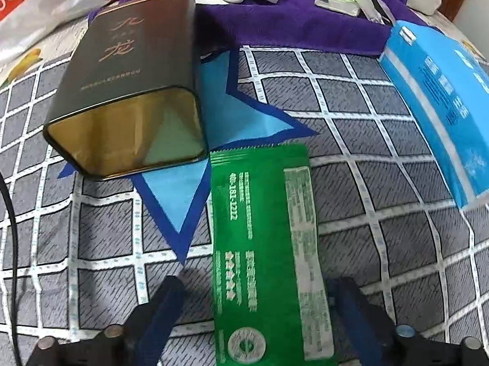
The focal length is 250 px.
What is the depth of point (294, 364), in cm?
10.6
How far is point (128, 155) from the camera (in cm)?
12.3
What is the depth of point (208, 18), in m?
0.15
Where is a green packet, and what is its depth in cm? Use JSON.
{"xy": [273, 328], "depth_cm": 11.1}
